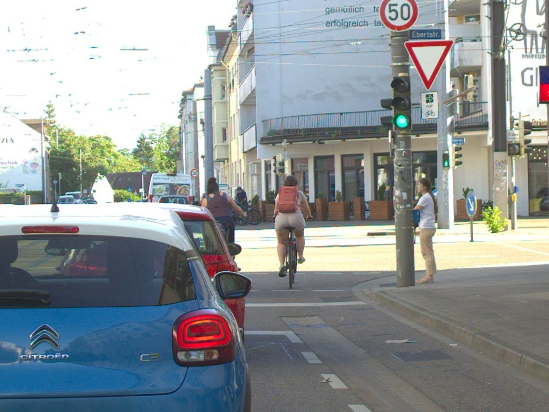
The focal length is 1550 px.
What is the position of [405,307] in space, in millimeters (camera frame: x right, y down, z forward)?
(1720, 1324, 20372)

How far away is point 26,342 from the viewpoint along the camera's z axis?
6.11 metres

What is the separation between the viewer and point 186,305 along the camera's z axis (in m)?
6.28

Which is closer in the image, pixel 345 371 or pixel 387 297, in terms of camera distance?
pixel 345 371

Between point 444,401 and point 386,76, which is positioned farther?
point 386,76

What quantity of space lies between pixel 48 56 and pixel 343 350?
29.2 m

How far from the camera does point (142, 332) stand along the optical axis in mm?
6205

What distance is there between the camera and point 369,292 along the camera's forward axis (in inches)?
935

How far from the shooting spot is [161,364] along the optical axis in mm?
6156

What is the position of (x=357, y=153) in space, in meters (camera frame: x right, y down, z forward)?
(3.89, -2.45, 72.19)

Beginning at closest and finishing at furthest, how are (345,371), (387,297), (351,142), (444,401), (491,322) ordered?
(444,401) < (345,371) < (491,322) < (387,297) < (351,142)

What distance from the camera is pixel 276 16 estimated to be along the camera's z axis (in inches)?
2916

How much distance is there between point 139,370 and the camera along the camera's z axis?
20.1 ft

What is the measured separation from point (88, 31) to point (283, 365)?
26.0 meters

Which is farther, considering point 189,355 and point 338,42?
point 338,42

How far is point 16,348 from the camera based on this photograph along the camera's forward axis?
610 centimetres

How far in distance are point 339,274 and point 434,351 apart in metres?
12.5

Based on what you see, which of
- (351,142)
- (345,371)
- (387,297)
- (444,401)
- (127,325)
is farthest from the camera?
(351,142)

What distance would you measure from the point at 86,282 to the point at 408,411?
215 inches

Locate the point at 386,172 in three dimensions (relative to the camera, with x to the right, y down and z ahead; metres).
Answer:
(5.11, -1.51, 70.50)

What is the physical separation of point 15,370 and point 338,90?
224ft

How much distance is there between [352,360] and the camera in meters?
14.9

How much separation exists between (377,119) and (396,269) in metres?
45.5
